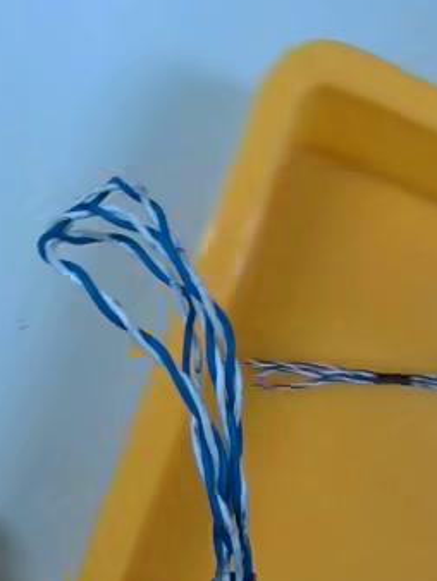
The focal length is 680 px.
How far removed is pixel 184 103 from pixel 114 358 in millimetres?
117

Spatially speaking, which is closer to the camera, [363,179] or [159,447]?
[159,447]

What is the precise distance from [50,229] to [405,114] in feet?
0.514

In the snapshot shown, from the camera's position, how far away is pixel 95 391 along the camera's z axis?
0.309 m

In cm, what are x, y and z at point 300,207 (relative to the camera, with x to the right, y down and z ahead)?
(3.7, -3.6, 31.0)

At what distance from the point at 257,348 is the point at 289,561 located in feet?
0.334

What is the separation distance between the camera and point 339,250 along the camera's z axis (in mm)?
310

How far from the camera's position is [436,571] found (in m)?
0.305

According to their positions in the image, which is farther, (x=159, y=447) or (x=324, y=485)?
(x=324, y=485)

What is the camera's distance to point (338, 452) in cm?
30.6

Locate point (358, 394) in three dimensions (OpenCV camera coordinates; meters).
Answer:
(0.064, 0.048, 0.307)

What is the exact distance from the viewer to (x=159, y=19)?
31.5cm

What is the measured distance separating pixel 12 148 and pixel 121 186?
0.163 feet

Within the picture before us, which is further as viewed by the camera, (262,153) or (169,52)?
(169,52)

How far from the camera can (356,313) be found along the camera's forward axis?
0.309 meters

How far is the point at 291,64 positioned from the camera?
0.252 m

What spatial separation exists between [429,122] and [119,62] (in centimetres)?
13.9

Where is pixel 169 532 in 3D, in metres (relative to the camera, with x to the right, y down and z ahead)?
(-0.023, 0.112, 0.304)

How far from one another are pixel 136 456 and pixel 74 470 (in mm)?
76

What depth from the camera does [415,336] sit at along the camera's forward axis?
0.309m

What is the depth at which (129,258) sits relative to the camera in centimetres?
31.2
